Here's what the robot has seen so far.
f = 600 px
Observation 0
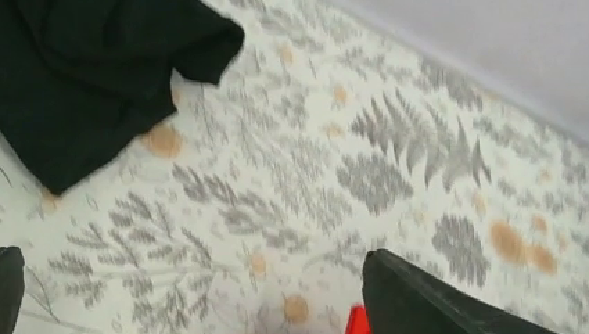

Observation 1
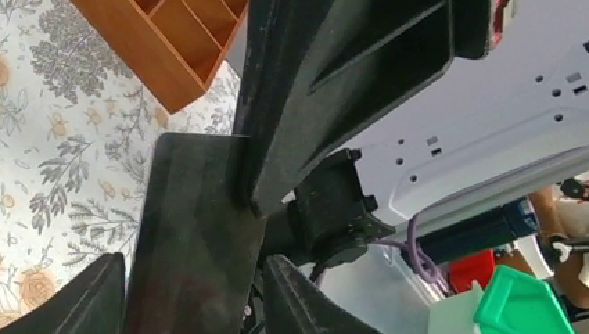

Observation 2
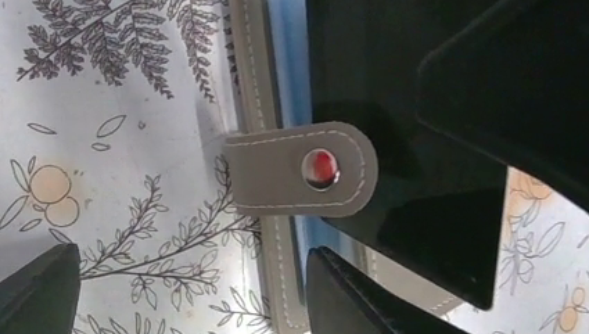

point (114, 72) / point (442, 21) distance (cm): 8.0
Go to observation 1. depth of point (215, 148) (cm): 14.8
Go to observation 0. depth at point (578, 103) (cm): 68.6
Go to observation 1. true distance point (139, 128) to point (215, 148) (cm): 41.4
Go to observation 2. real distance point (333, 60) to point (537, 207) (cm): 14.2
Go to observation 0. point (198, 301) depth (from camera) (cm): 35.2
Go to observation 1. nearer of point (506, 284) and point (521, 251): point (506, 284)
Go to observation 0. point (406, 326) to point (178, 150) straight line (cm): 29.9
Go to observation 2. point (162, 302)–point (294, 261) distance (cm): 4.1
